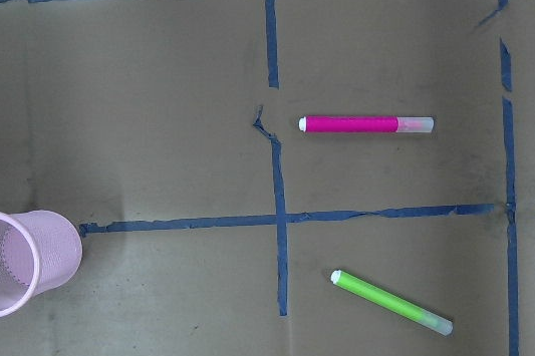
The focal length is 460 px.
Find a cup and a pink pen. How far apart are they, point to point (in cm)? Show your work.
Cup: pixel (10, 261), depth ≈ 46.7 cm
Pink pen: pixel (365, 124), depth ≈ 46.6 cm
Offset in the image plane ≈ 38.3 cm
Depth offset = 46.7 − 46.6 = 0.1 cm
Total distance = √(offset in the image plane² + depth offset²) = √(38.3² + 0.1²) = 38.3 cm
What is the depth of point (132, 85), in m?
0.475
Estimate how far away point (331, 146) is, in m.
0.477
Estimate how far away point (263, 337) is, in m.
0.484
